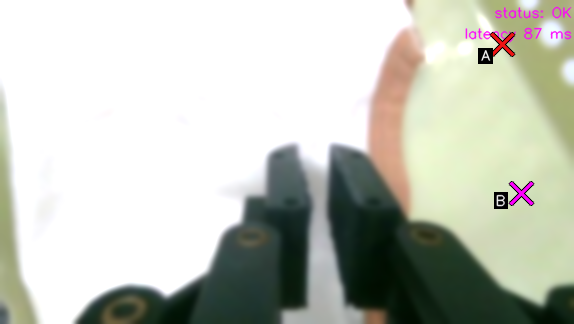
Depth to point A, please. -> Roughly 147 millimeters
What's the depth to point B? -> Roughly 139 millimeters
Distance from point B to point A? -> Roughly 58 millimeters
